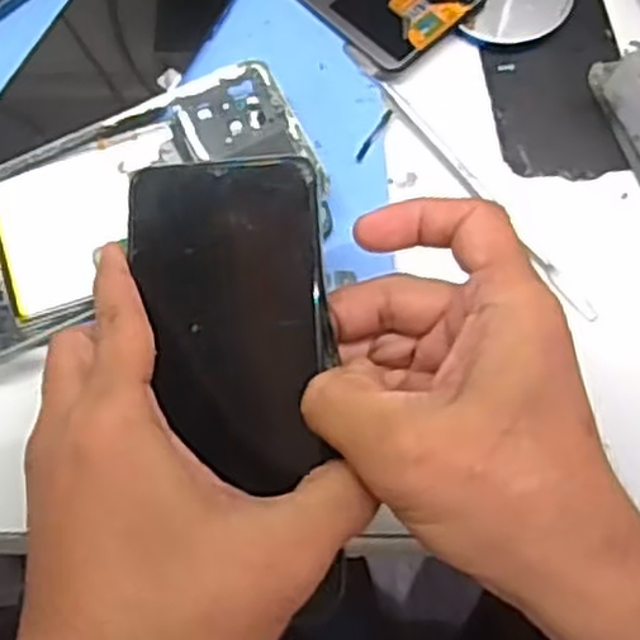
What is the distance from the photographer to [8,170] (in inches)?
14.46

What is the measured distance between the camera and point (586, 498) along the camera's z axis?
11.01 inches

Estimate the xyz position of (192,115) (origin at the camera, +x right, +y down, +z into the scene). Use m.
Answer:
(-0.057, -0.091, 0.381)

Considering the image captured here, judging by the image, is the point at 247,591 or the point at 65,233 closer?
the point at 247,591

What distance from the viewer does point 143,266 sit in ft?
1.088

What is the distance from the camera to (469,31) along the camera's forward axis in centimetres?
43.4

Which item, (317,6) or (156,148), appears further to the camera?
(317,6)

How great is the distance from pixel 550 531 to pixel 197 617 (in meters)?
0.104

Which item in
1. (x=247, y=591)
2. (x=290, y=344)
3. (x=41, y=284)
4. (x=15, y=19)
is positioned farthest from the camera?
(x=15, y=19)

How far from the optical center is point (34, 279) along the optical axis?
0.366m

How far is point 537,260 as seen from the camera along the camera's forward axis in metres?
0.400

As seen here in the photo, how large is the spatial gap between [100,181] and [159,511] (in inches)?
6.60

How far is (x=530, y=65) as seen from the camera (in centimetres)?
43.0

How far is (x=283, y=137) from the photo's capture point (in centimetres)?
38.2

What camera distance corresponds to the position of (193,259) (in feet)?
1.082

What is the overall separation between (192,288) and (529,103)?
0.200 meters

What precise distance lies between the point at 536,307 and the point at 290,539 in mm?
105

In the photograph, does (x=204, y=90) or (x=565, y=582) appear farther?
(x=204, y=90)

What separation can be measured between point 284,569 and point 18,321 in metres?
0.162

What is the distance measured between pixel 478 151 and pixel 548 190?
0.036 meters

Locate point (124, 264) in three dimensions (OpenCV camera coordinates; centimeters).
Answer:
(-7.4, -2.1, 32.9)

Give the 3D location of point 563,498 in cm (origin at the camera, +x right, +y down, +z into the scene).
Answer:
(7.0, 5.0, 27.6)

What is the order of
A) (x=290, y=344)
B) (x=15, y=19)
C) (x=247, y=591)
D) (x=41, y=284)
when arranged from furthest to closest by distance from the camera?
1. (x=15, y=19)
2. (x=41, y=284)
3. (x=290, y=344)
4. (x=247, y=591)
